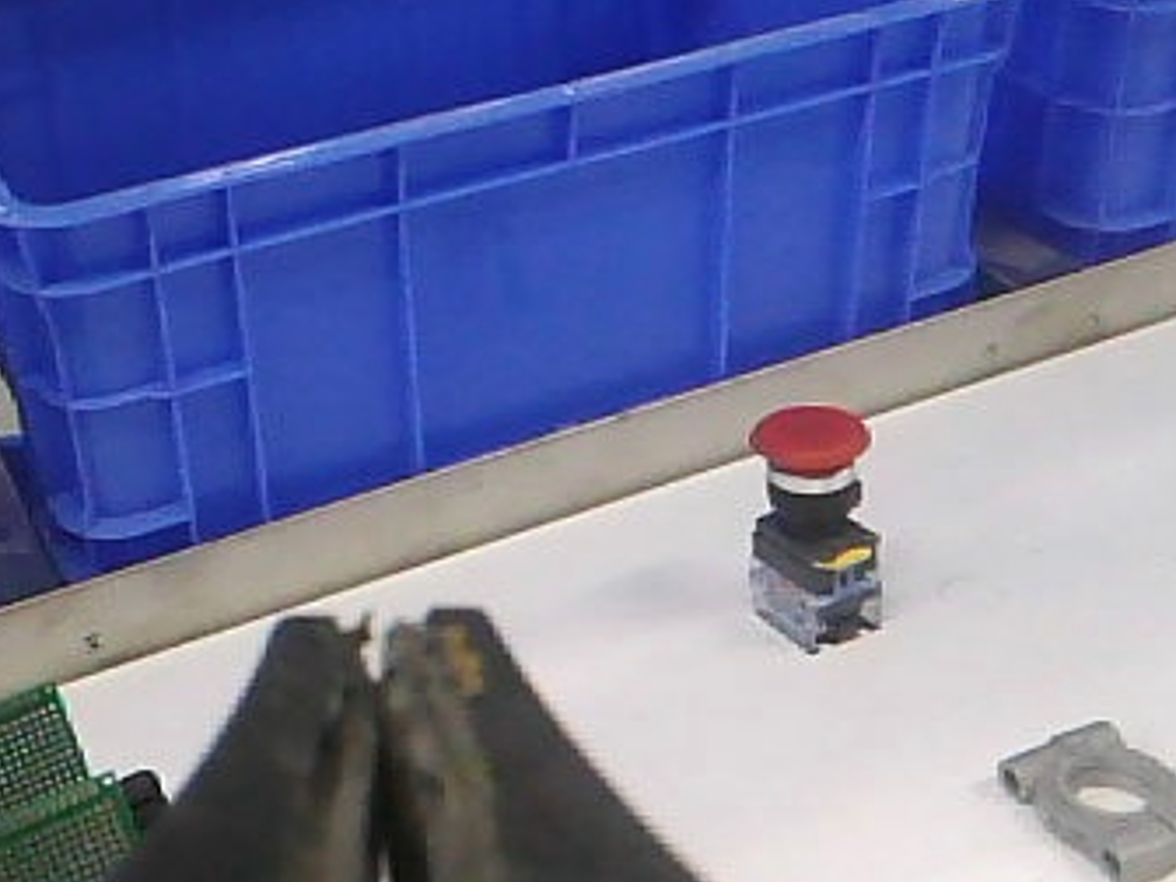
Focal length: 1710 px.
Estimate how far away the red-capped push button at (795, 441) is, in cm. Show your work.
Actual size ~ 3.8 cm
Edges: (750, 441), (869, 441)
Size in the image = 869 - 750 = 119 px
Distance = focal length * actual size / size in the image = 1710 * 3.8 / 119 = 54.6 cm
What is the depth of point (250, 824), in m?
0.091
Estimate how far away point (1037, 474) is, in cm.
68.0
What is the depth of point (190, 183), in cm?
57.4
